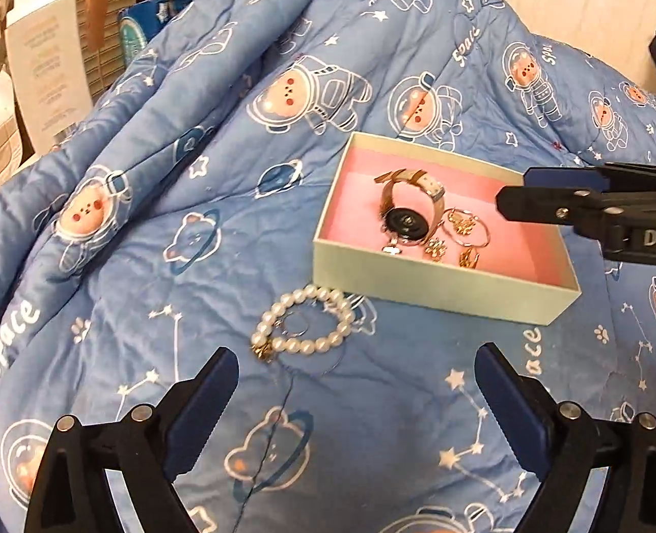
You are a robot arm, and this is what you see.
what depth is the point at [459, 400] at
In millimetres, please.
Roughly 176 mm from the viewpoint.

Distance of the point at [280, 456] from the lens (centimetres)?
Looks like 15.1 cm.

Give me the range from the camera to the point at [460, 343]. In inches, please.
Estimated at 8.0 in.

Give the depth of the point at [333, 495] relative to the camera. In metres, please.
I'd estimate 0.138 m.

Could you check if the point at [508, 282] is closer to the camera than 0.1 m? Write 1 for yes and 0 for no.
0

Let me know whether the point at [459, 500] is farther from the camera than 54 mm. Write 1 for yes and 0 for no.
1

